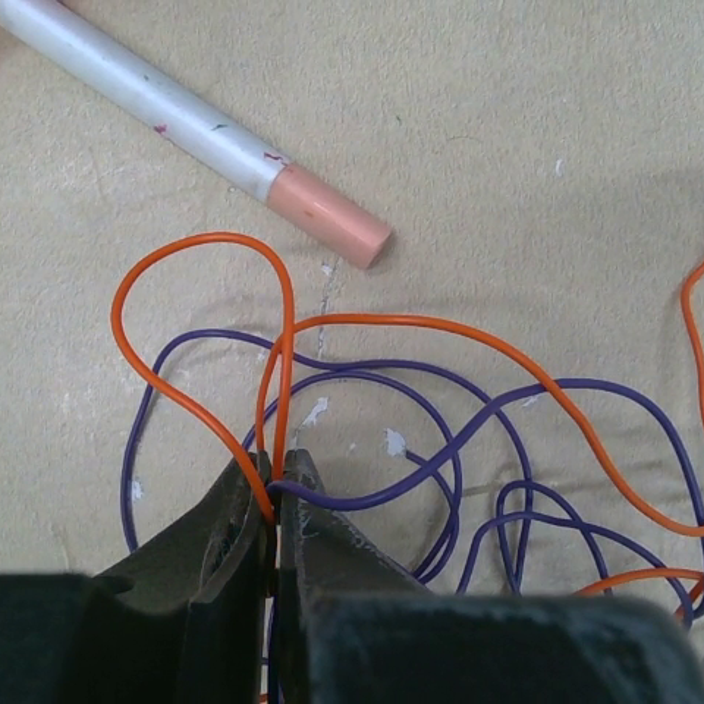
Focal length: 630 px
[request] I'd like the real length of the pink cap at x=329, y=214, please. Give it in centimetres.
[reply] around 3.1 centimetres
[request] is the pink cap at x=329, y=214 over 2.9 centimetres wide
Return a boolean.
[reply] false
